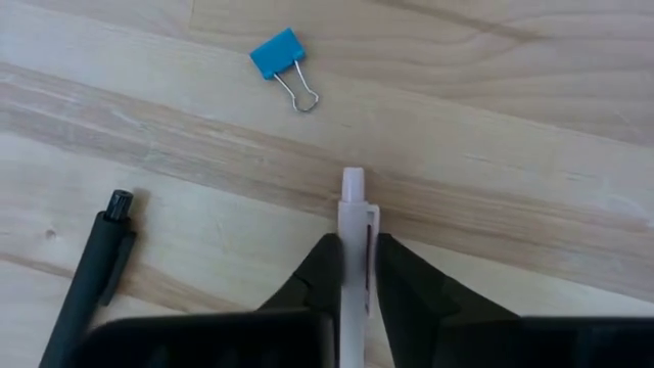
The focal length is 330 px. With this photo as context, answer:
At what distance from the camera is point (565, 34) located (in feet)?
0.318

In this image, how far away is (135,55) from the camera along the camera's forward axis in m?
0.110

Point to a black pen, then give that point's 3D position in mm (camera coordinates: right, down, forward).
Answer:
(92, 271), at (-80, 28, 110)

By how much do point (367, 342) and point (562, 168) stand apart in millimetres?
83

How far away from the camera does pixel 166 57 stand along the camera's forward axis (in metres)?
0.109

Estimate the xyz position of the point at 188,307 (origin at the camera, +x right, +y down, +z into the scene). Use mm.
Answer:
(-50, 42, 116)

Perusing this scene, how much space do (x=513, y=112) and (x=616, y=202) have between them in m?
0.042

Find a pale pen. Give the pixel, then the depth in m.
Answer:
[352,221], 0.103 m

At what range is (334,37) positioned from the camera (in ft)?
0.339

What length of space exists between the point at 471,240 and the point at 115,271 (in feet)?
0.395

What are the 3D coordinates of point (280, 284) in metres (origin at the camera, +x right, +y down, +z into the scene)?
(-0.017, 0.033, 0.112)

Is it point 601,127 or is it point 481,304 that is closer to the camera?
point 481,304

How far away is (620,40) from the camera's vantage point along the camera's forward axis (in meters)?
0.096

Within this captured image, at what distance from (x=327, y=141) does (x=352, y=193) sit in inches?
0.73

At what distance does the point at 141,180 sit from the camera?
0.114 meters

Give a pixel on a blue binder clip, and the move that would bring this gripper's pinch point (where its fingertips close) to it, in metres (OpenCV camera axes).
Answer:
[280, 53], offset (-0.025, -0.060, -0.008)

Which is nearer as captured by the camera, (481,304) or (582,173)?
(481,304)

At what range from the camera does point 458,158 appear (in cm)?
10.3

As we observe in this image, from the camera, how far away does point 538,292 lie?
0.342 ft
